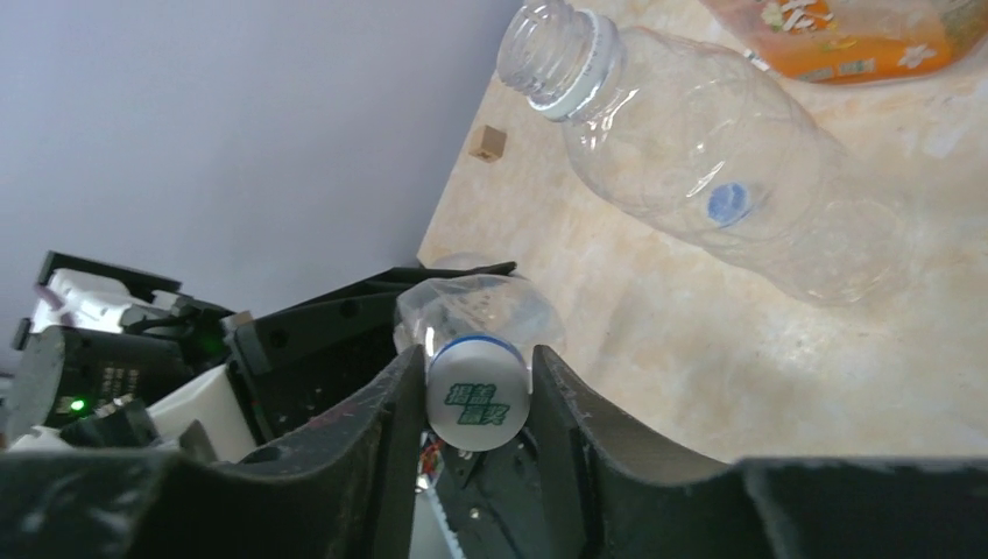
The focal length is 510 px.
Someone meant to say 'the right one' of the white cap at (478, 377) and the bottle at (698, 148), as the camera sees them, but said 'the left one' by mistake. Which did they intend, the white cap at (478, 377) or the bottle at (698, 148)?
The bottle
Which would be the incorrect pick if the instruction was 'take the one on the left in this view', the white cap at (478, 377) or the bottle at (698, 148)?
The bottle
